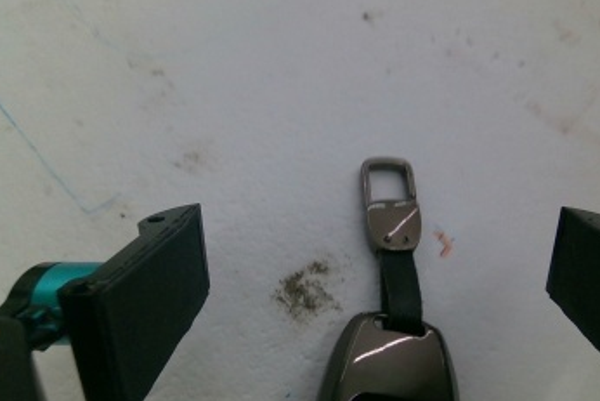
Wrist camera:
[request] Because of the metal clip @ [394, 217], which side of the frame is the safe lane, right or left?
[reply] left
[request] Someone facing the camera is told to glance toward the metal clip. With 12 o'clock straight ahead, should they glance nearer 9 o'clock or 3 o'clock?
[reply] 9 o'clock
